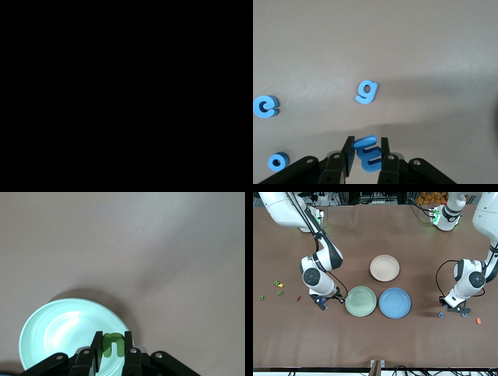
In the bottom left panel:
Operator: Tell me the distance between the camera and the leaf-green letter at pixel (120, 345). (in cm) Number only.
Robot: 15.1
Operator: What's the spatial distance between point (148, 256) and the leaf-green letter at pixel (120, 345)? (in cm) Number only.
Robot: 14.1
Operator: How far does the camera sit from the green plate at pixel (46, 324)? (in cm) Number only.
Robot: 24.0
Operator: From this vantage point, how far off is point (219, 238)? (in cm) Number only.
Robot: 22.4
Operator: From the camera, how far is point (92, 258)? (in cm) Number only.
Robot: 23.6
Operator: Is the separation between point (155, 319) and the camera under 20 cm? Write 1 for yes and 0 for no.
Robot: 0
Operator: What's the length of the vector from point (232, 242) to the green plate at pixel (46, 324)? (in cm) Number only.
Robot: 32.1
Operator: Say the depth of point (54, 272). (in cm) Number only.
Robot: 24.2
